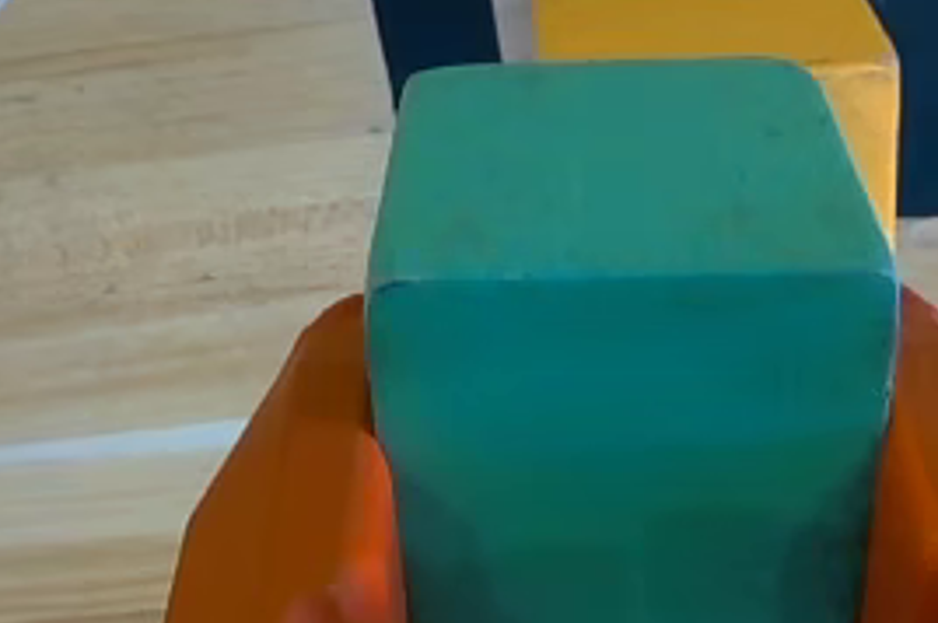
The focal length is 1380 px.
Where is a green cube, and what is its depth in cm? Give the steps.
Pixel: (628, 264)
Endpoints: (372, 363), (894, 353)
Span in pixels = √((894 − 372)² + (363 − 353)²) = 522 px
True span ≈ 4.2 cm
Depth = focal length × true span ÷ span in pixels = 1380 × 4.2 ÷ 522 = 11.1 cm
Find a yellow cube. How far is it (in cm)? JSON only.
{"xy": [747, 1], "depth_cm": 16.9}
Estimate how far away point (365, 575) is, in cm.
10.2
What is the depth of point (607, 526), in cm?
11.8
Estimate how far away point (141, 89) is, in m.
0.238
